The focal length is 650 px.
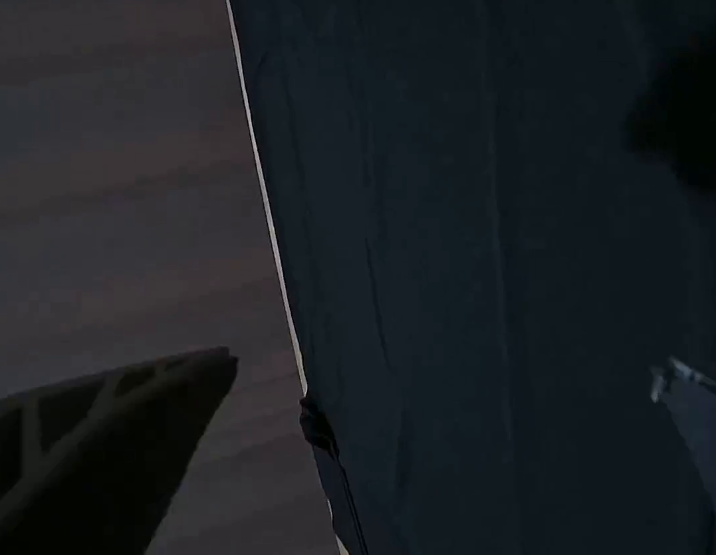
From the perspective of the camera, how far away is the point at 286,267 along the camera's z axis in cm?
60.3

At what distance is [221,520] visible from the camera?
1.488m

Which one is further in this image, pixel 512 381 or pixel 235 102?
pixel 235 102

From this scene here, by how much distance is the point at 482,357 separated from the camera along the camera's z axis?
0.261 meters

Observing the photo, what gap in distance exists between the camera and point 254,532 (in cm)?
153.2

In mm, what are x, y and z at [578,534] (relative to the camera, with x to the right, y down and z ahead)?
(76, 93, 227)

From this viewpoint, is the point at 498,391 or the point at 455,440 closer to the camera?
the point at 498,391

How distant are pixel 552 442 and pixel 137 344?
45.25 inches

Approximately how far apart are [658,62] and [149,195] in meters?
1.120

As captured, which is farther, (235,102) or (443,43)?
(235,102)

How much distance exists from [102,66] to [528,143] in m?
1.014

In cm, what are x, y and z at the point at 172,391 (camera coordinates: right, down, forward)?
(-2.6, 1.6, 9.5)

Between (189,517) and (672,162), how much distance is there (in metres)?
1.498

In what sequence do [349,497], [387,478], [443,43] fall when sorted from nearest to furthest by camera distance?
[443,43] < [387,478] < [349,497]

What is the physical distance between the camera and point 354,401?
0.508 m

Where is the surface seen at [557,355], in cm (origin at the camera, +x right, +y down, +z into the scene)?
(6.2, 2.6, 20.4)

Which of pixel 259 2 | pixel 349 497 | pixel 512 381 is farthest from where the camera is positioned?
pixel 349 497

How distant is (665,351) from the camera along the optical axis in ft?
0.503

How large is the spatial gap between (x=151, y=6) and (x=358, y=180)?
2.760ft

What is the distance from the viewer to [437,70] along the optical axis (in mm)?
221

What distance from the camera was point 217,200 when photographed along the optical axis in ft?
3.934

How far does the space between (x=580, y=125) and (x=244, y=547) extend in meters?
1.563

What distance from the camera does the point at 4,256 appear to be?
3.655 ft
